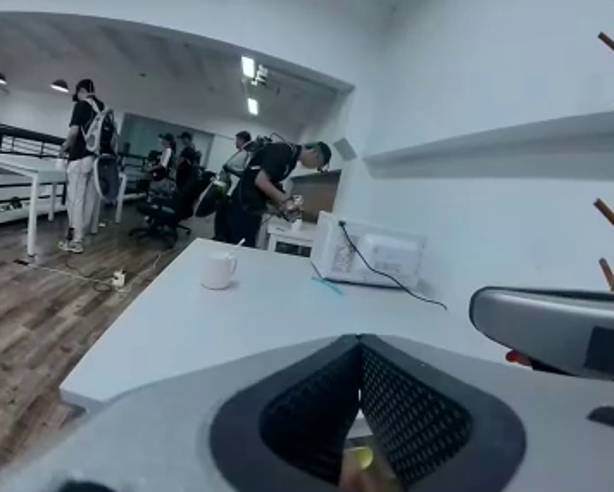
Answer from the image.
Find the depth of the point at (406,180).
163.2 cm
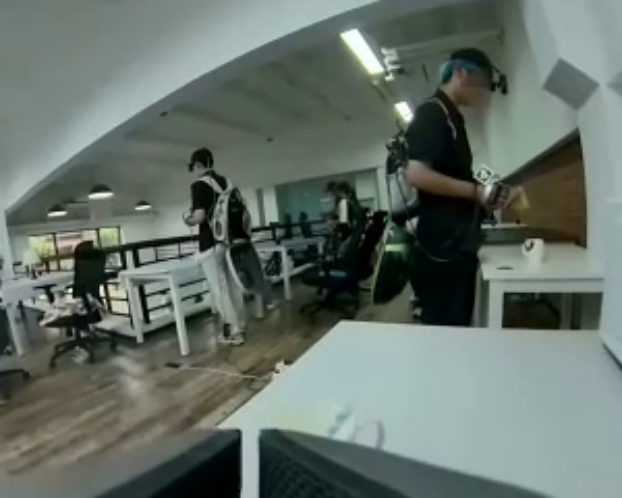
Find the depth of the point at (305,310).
345.2 cm
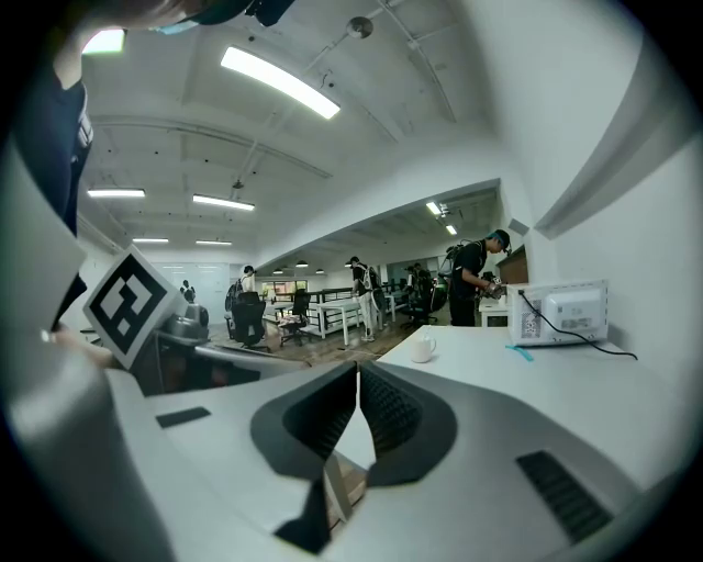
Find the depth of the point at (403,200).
215.1 cm
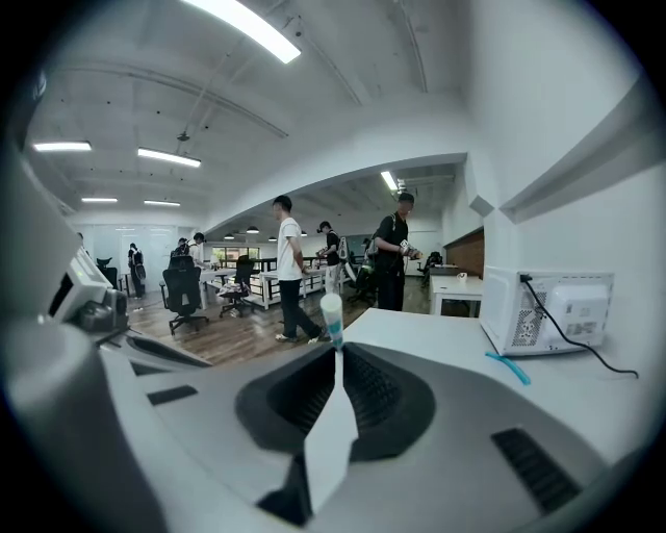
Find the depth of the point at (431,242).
507.0 cm
